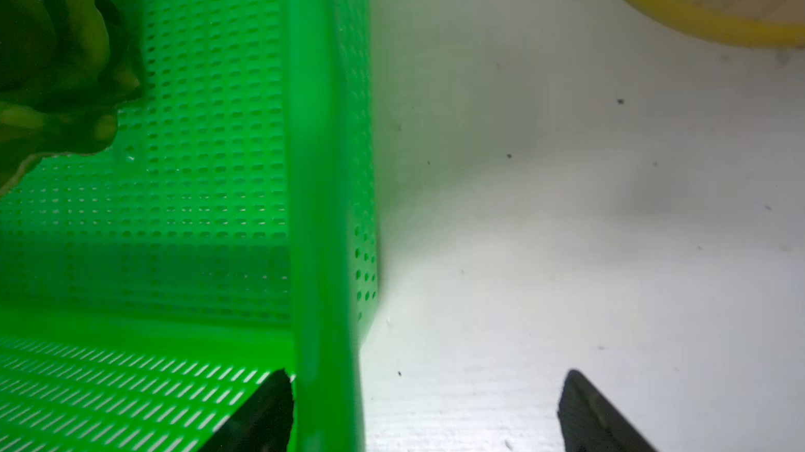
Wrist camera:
What distance is the green basket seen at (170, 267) from the camera at? Roughly is fine.
It's roughly 192mm from the lens.

Which way is the green basket from the fingertips, left or right, and how far? Roughly is fine.
From here, 143mm left.

